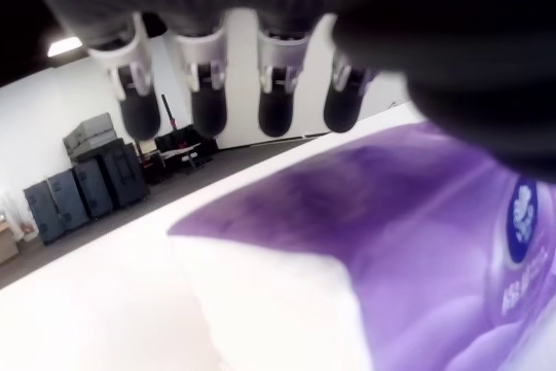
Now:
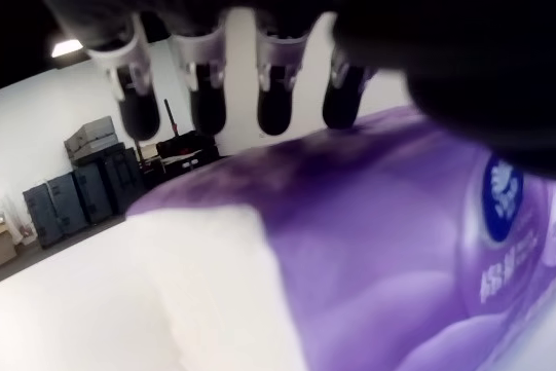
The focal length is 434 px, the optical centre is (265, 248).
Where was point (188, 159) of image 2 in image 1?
[187, 153]
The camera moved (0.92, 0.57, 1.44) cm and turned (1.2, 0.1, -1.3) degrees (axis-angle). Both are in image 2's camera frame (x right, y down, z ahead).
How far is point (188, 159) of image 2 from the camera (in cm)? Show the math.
In image 1: (187, 153)
Lens distortion: small
Corrected for the turn = (187, 153) rotated by (-1.2, -0.1, 1.3) degrees = (189, 161)
Disparity in y = 161 − 159 = 2 px, too small to triangulate
Depth ≈ 624.0 cm
